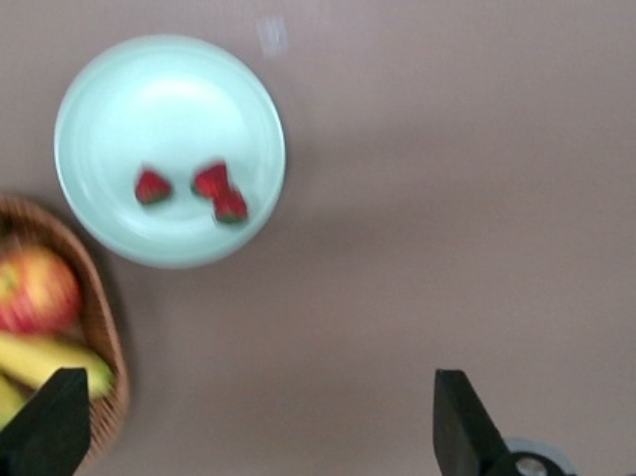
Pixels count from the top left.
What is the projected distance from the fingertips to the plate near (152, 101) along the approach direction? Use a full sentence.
The forward distance from the fingertips along the gripper's axis to the plate near (152, 101) is 363 mm.

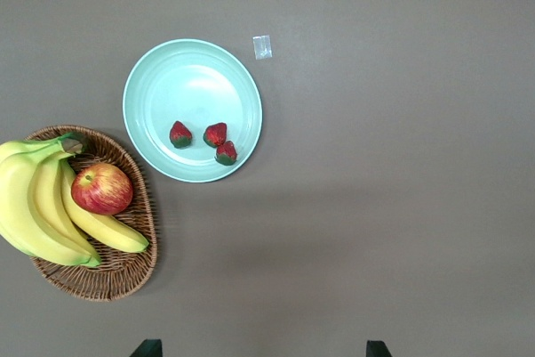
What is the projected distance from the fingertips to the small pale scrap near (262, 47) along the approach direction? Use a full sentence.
The forward distance from the fingertips along the gripper's axis to the small pale scrap near (262, 47) is 351 mm.

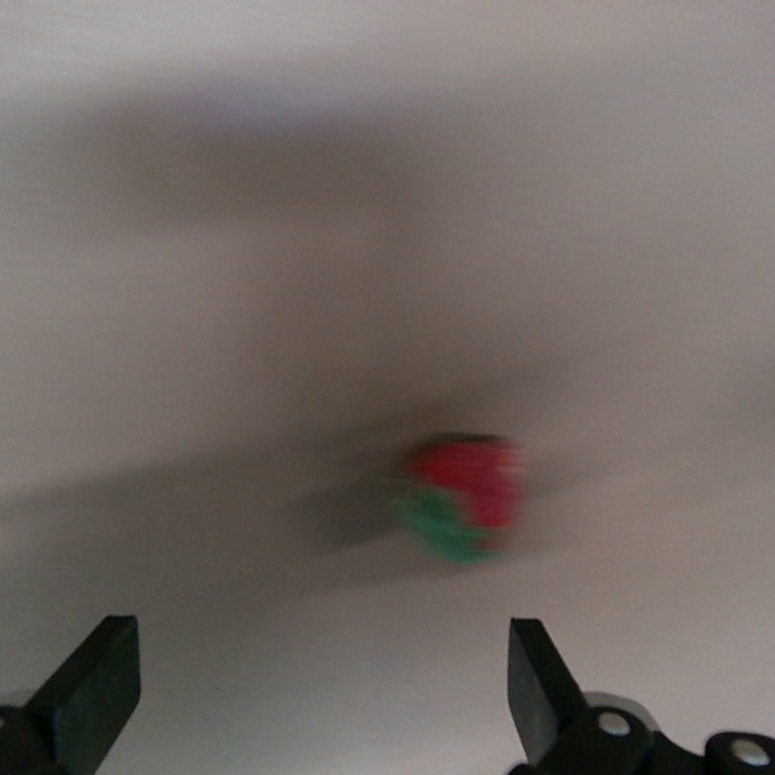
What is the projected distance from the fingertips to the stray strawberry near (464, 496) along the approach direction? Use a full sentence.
The forward distance from the fingertips along the gripper's axis to the stray strawberry near (464, 496) is 13 mm.

